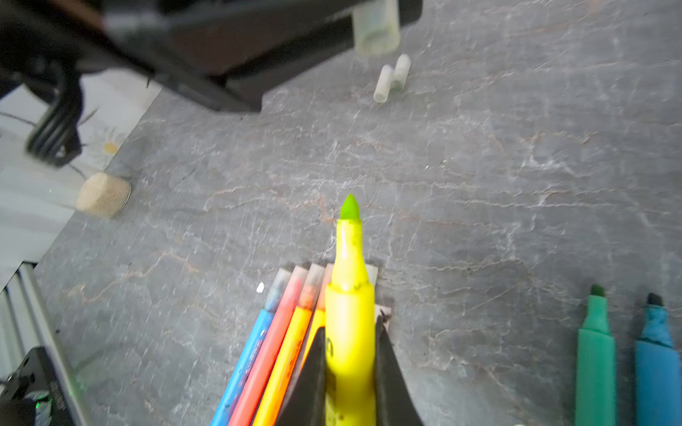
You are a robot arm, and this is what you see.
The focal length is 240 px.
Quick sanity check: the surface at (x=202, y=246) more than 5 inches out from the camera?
yes
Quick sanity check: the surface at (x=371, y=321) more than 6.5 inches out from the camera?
no
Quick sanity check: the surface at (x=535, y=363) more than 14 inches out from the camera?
no
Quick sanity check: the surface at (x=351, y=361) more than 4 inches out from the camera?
no
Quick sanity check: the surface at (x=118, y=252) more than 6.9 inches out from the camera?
yes
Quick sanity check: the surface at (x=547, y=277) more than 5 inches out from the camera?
yes
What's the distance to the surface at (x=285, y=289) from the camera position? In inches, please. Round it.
About 8 inches.
